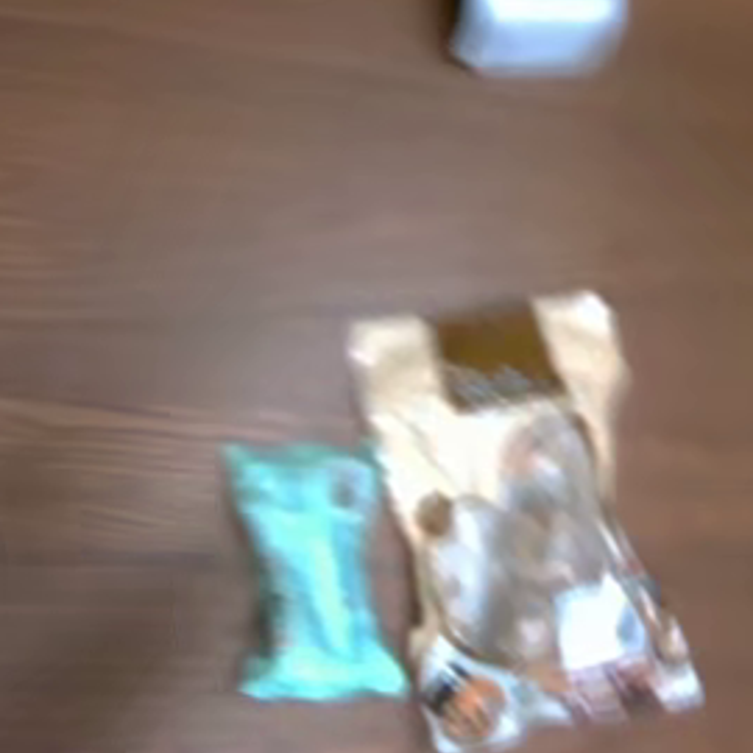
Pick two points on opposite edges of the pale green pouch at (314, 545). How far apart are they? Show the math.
Actual size ≈ 12.2 cm
Endpoints: (308, 445), (324, 698)
Size in pixels = √((324 - 308)² + (698 - 445)²) = 254 px
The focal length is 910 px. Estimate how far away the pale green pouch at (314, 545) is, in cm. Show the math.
Depth = focal length × actual size / size in pixels = 910 × 12.2 / 254 = 43.7 cm
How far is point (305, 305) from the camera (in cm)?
50.9
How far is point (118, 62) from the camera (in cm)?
51.2
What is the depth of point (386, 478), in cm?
49.1
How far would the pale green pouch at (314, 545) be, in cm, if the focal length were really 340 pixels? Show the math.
Depth = focal length × actual size / size in pixels = 340 × 12.2 / 254 = 16.3 cm
